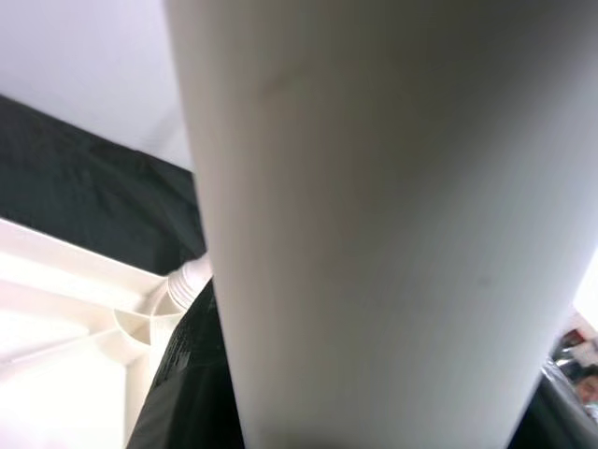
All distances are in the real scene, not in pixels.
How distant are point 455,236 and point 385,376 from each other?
0.023 metres

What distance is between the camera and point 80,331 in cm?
29.2

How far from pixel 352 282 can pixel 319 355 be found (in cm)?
1.4

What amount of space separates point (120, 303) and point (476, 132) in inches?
13.74

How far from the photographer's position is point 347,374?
56mm

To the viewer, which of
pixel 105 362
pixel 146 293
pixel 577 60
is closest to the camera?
pixel 577 60

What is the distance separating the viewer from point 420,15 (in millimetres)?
39

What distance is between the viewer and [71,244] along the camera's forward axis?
1.062ft

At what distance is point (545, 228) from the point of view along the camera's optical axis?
4.7cm

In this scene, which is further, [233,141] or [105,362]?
[105,362]

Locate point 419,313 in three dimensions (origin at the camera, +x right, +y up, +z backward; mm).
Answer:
(16, -12, -51)

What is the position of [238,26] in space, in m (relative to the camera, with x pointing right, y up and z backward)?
(-0.007, 0.023, -0.044)

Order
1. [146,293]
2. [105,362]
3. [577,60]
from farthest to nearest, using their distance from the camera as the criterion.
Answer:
[146,293]
[105,362]
[577,60]

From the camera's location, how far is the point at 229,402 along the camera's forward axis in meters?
0.063

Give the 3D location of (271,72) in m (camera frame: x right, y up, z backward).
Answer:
(-0.003, 0.018, -0.044)

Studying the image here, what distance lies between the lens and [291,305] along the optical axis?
5.4 cm

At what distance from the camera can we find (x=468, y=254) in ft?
0.155

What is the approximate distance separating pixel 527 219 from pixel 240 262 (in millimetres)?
38

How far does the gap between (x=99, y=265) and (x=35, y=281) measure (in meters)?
0.051

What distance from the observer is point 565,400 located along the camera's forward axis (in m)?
0.061

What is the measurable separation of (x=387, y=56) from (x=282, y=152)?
0.016 meters

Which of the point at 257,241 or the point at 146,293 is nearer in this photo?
the point at 257,241

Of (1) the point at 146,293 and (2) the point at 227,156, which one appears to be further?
(1) the point at 146,293
